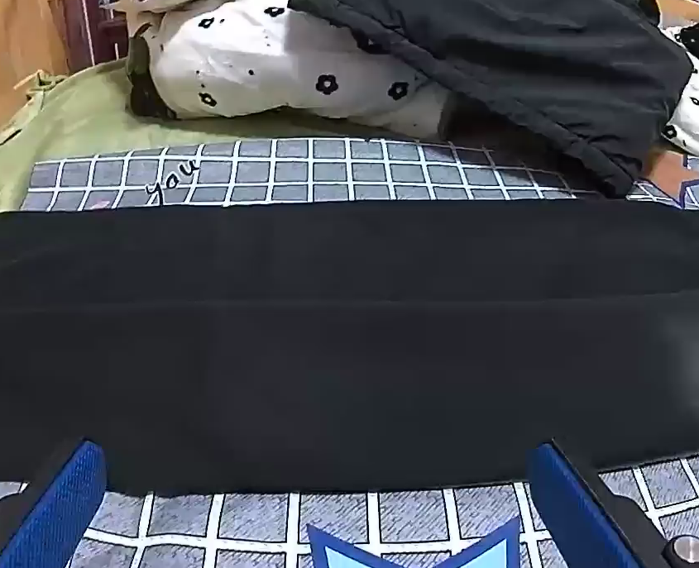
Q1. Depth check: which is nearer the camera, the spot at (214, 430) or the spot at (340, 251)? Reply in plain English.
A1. The spot at (214, 430) is closer.

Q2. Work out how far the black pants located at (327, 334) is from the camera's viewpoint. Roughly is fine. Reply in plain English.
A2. I'd say 33 centimetres.

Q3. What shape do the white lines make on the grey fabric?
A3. They form a grid of squares.

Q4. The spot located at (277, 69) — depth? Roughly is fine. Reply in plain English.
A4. 59 centimetres.

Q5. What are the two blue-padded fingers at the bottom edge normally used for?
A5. gripping and picking things up

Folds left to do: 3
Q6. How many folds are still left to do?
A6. 3 folds

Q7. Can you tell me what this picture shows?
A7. A gripper with blue-padded fingers faces a long piece of black fabric laid flat on a grey checked cloth, with a white flower-patterned fabric and another dark fabric piled behind it.

